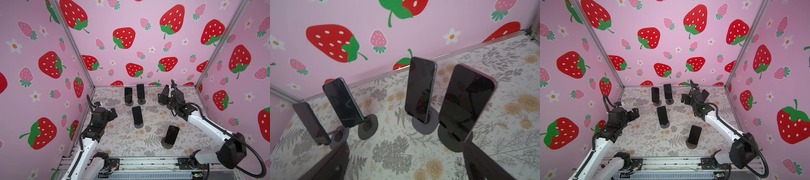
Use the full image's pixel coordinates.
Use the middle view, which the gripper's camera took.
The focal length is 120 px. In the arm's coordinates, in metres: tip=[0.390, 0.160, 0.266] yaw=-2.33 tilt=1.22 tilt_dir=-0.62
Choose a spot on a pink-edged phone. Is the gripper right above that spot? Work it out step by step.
Pink-edged phone: pixel (465, 102)
Where the gripper would land: (443, 176)
Error right in the image: about 0.077 m
Error up in the image: about 0.088 m
Image right, in the arm's axes = (cos(yaw), sin(yaw)) = (cos(-2.33), sin(-2.33)) = (-0.688, -0.725)
Image up, in the arm's axes = (-sin(yaw), cos(yaw)) = (0.725, -0.688)
Move = error right * image right + error up * image up = 0.077 * (-0.688, -0.725) + 0.088 * (0.725, -0.688) = (0.011, -0.116) m
New position = tip + move = (0.390, 0.160) + (0.011, -0.116) = (0.401, 0.044) m
Distance to move = sqrt(0.011^2 + (-0.116)^2) = 0.117 m
Lined up (within 0.02 m)? 0.117 >= 0.02, so no
